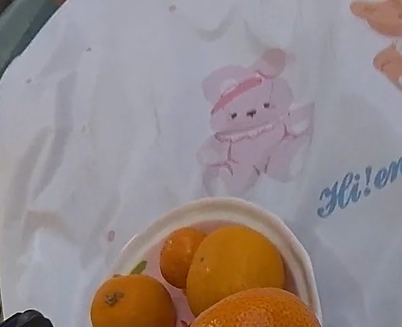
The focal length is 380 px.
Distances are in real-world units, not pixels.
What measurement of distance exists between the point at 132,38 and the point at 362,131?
0.380 m

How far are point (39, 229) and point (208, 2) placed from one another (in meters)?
0.331

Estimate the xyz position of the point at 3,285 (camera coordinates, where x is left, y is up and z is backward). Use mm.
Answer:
(263, -141, -431)

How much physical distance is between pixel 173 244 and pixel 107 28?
1.462 feet

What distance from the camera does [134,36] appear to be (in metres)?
0.511

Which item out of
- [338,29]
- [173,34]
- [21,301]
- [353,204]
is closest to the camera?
[353,204]

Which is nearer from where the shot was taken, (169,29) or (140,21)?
(169,29)

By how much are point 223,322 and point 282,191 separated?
0.533 ft

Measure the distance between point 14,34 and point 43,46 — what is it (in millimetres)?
100

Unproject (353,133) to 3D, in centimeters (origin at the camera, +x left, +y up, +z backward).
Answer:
(-9.5, 2.2, -22.9)

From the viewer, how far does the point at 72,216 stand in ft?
1.291

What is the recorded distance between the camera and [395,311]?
0.522ft

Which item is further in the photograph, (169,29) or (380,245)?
(169,29)

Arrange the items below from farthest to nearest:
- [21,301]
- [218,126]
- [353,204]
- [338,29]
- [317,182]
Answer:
[21,301] → [218,126] → [338,29] → [317,182] → [353,204]

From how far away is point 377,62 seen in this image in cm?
24.2

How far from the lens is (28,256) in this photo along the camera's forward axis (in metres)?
0.406

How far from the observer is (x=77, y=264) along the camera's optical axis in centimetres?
35.5

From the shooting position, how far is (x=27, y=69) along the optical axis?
20.98 inches

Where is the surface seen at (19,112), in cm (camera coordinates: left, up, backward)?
(25.5, 8.2, -49.0)

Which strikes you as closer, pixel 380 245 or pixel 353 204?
pixel 380 245

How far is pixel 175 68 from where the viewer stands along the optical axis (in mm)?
409

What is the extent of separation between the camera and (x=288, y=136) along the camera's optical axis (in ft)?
0.901

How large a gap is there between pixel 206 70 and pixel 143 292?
0.747ft
